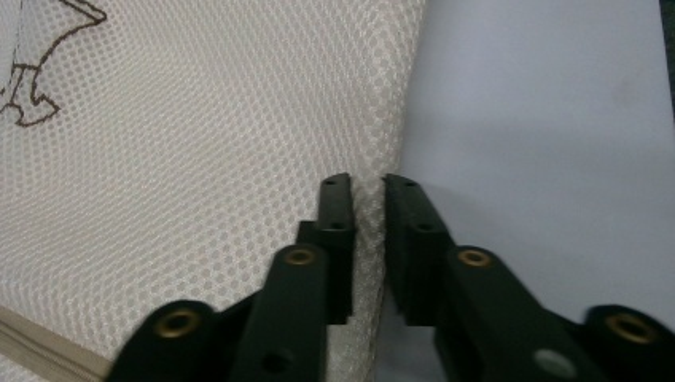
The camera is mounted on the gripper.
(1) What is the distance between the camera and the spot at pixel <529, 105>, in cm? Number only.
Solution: 12.6
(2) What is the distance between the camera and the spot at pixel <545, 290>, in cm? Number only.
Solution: 10.4
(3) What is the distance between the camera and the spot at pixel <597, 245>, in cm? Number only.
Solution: 10.6
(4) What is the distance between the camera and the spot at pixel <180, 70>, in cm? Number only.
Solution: 16.7
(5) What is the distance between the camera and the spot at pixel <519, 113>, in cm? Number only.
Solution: 12.6
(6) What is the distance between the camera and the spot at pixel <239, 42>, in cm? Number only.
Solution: 16.4
